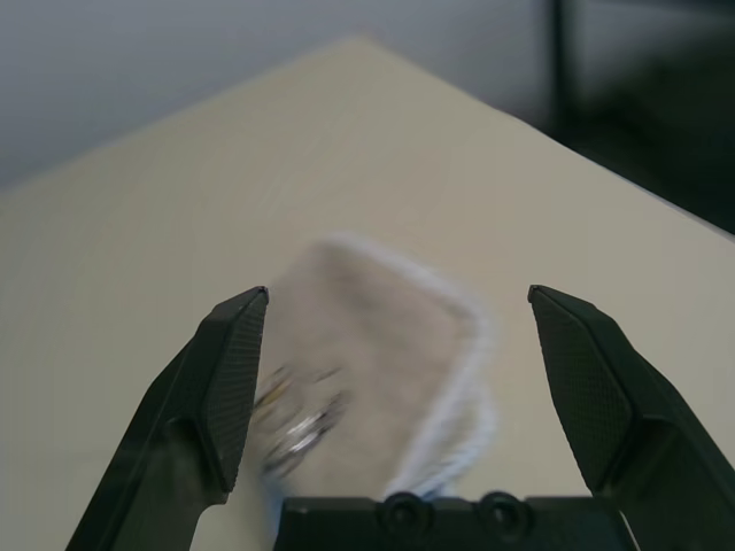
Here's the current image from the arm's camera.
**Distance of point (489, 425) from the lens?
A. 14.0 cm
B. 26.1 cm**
B.

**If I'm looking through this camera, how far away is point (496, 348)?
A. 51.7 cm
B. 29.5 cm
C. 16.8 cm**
B.

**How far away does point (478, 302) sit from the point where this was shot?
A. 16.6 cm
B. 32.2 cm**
B.

